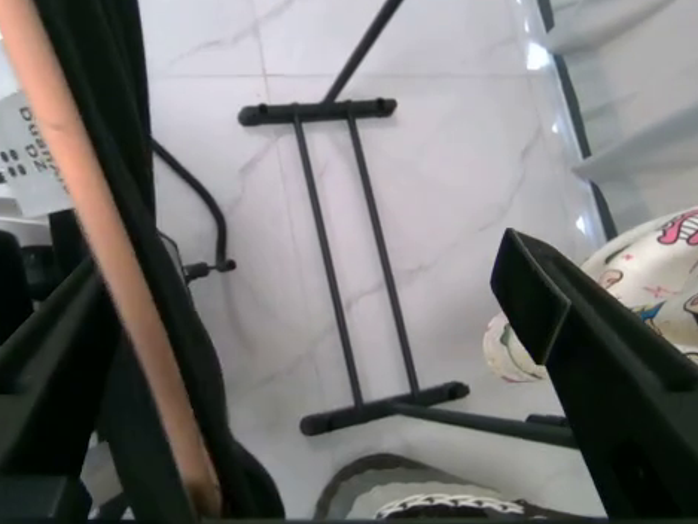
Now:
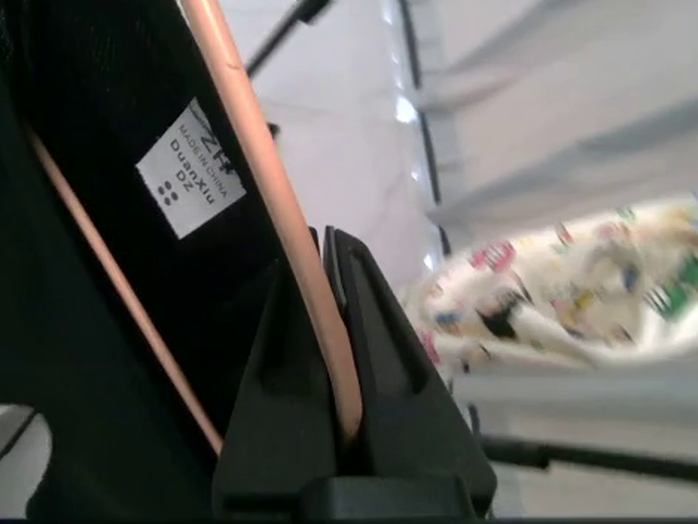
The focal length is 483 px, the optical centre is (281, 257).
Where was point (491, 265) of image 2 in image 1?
[687, 239]
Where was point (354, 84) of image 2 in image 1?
[474, 38]
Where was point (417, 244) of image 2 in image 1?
[565, 207]
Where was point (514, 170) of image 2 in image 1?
[687, 105]
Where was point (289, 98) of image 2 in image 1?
[405, 69]
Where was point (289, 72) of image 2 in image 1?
[400, 40]
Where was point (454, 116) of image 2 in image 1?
[599, 52]
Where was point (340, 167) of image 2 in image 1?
[467, 133]
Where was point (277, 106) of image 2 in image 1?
[390, 78]
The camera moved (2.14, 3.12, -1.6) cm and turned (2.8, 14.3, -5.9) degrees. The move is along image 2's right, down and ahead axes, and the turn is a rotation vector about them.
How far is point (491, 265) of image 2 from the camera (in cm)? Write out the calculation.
In image 1: (687, 239)
Lens distortion: too large to triangulate
Depth by eye ~ 53.4 cm
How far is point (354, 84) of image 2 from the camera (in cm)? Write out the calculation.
In image 1: (474, 38)
Lens distortion: small
Without the rotation = (474, 38) rotated by (-2.8, -14.3, 5.9) degrees = (360, 93)
Parallax in y = 93 - 84 = 9 px, too small to triangulate
Depth by eye ~ 153.1 cm
